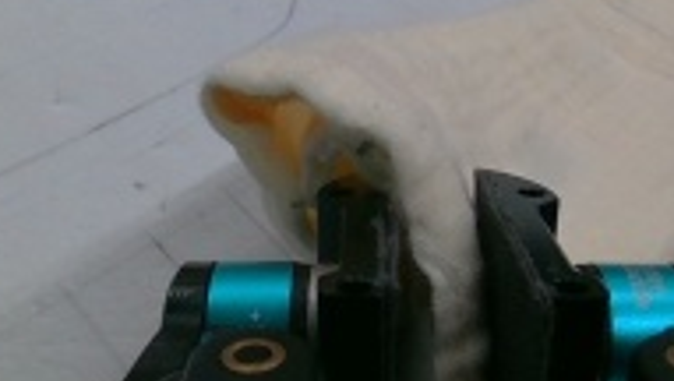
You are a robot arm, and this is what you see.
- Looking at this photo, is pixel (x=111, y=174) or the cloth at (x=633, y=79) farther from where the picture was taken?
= cloth at (x=633, y=79)
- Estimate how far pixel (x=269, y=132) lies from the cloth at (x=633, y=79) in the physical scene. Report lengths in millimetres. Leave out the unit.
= 121
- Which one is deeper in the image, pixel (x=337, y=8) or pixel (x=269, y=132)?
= pixel (x=337, y=8)
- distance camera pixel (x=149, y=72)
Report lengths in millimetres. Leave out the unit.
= 184
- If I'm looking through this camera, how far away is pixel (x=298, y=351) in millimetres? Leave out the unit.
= 69
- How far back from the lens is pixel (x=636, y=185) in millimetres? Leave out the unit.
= 179
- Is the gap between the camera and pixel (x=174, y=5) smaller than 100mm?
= No.
